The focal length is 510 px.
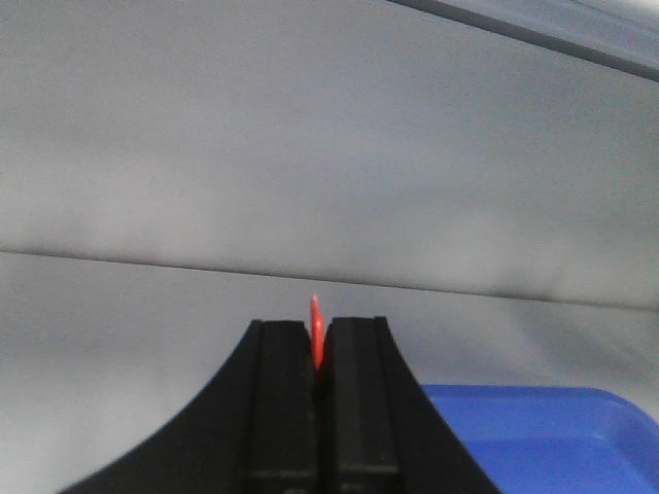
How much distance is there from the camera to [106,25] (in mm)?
375

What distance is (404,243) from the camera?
0.54 metres

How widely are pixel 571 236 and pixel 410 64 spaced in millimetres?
302

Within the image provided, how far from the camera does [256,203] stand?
1.540ft

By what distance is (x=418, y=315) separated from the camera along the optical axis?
1.655 ft

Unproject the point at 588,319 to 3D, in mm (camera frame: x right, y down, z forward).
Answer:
(316, 111, 598)

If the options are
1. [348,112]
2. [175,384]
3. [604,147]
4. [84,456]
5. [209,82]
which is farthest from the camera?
[604,147]

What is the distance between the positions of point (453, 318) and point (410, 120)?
20.4 cm

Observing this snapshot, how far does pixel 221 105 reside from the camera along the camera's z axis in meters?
0.42

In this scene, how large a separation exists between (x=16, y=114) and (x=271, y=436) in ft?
1.30

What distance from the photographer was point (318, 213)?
1.614ft

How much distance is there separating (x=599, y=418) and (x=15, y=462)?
0.40 m

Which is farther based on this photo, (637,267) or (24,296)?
(637,267)

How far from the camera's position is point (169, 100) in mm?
409

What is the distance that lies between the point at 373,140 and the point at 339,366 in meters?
0.40

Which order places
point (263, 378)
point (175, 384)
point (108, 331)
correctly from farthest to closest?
point (108, 331) > point (175, 384) > point (263, 378)

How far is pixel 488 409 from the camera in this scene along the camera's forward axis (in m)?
0.36

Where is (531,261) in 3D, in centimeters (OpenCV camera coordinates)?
(25.1, 4.4, 59.7)

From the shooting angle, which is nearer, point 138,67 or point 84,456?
point 84,456

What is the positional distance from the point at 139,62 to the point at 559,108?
0.40 meters

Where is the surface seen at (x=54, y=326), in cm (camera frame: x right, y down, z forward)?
(-18.5, 7.2, 36.1)

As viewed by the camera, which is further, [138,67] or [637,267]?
[637,267]

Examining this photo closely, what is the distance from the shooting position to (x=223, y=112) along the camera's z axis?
425 mm
